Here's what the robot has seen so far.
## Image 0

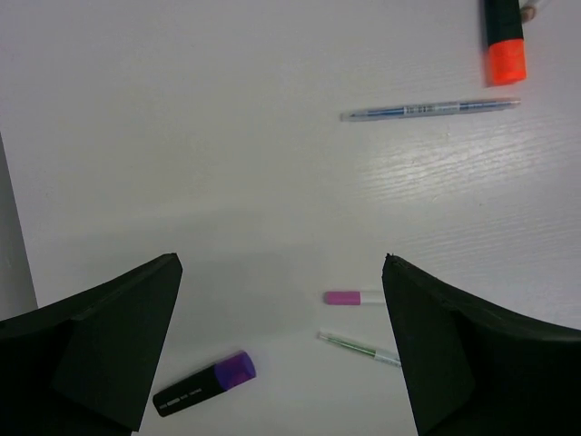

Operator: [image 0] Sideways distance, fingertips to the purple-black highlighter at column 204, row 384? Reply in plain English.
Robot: It's 7.7 centimetres to the left.
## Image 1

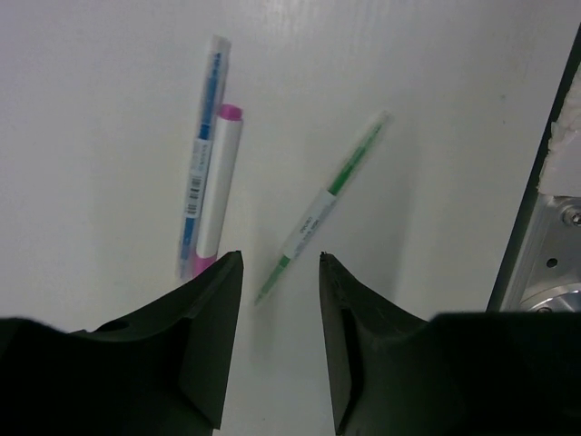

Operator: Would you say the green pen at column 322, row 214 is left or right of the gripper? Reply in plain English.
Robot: Should be right.
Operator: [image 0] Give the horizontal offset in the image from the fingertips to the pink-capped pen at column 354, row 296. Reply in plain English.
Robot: Around 6.3 centimetres to the right.
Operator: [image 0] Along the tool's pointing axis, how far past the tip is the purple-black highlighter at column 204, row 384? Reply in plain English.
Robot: Approx. 1.3 centimetres.
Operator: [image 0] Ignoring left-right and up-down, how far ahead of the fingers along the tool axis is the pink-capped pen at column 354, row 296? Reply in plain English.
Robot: Roughly 7.3 centimetres.
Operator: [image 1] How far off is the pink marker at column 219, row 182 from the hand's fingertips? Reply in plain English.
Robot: 8.1 centimetres in a straight line.
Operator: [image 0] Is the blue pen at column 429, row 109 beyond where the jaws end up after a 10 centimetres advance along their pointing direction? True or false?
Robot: true
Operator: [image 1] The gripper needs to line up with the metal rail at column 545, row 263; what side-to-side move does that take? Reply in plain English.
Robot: Maybe 15.5 centimetres to the right.
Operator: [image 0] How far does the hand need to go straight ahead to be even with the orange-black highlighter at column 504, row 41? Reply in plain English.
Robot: About 22.1 centimetres.
